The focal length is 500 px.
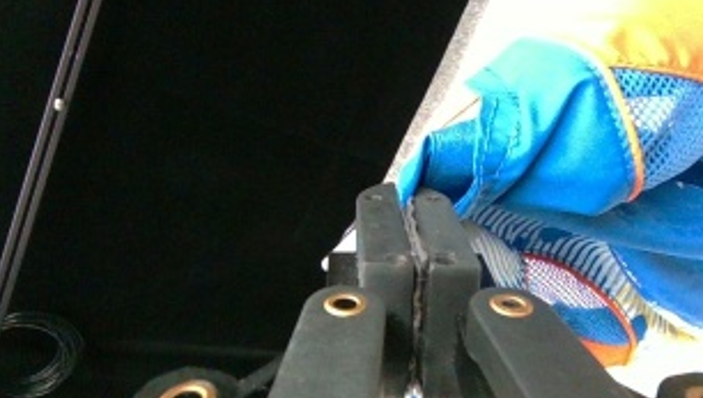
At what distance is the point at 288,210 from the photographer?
137.6 centimetres

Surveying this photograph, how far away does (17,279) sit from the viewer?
1.142 m

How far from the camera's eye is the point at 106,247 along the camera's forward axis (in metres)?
1.235

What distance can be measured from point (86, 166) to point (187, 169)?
0.219m

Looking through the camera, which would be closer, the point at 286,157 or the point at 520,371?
the point at 520,371

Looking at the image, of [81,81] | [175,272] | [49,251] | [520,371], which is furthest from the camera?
[175,272]

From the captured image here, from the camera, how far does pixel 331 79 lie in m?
1.250

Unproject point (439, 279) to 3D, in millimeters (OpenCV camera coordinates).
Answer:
(14, 13, 81)

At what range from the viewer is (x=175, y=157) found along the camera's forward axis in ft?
3.922

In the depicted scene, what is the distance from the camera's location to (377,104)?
1.327 meters

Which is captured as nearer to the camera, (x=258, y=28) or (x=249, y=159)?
(x=258, y=28)

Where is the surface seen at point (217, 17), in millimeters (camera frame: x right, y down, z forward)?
(-294, -398, 1089)

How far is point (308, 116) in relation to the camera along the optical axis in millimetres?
1272

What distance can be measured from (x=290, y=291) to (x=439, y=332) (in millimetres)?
1458

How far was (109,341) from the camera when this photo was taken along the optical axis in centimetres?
135.9

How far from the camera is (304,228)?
1.421 metres

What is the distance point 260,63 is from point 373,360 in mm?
1175

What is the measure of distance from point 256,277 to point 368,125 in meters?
0.537

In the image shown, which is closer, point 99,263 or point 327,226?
point 99,263

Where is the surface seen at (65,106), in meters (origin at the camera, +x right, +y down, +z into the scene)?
(-0.587, -0.189, 1.022)

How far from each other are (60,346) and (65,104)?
0.657 metres

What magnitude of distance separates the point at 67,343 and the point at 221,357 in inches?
16.42

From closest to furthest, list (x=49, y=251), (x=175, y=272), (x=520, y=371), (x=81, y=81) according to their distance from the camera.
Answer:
(x=520, y=371), (x=81, y=81), (x=49, y=251), (x=175, y=272)
